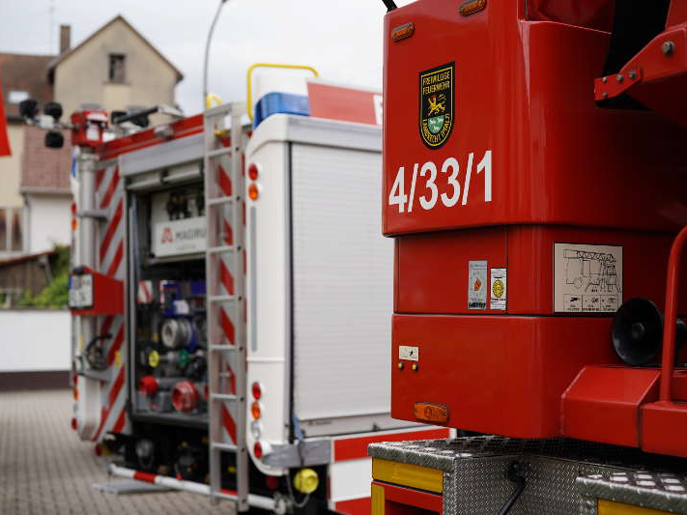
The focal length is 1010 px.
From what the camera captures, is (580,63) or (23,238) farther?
(23,238)

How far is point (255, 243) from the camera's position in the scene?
618 cm

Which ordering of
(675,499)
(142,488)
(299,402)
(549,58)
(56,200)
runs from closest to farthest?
(675,499) < (549,58) < (299,402) < (142,488) < (56,200)

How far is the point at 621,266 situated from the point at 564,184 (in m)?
0.36

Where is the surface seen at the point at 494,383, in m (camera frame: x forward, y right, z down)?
(3.11, 0.47, 0.39)

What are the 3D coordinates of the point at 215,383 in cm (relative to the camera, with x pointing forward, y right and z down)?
(656, -83, 82)

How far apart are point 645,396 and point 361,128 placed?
12.8 feet

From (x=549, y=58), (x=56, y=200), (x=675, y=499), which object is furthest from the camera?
(x=56, y=200)

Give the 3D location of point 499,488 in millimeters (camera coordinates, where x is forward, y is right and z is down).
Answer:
(3233, 500, 742)

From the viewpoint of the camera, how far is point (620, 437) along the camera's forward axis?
2842 millimetres

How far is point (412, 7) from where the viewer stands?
3.51 m

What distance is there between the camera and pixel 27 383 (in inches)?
923

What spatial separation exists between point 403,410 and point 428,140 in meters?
0.93

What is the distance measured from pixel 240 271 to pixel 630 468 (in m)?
3.78

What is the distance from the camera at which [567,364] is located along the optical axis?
3050 mm

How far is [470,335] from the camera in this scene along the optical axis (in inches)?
126

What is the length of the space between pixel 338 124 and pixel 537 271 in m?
3.47

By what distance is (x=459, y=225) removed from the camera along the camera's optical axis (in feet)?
10.5

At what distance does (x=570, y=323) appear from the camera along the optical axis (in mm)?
3073

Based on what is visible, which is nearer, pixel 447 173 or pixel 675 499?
pixel 675 499

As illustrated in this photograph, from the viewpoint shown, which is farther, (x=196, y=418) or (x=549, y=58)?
(x=196, y=418)

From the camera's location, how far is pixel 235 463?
21.8 feet

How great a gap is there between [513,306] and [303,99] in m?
3.45
